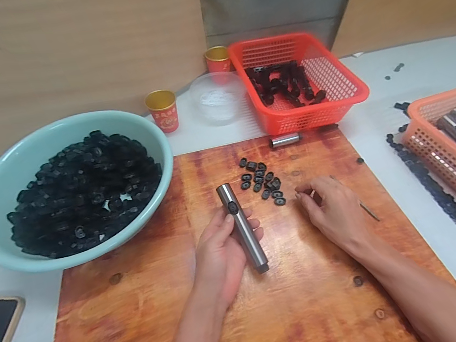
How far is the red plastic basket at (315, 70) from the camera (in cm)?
60.0
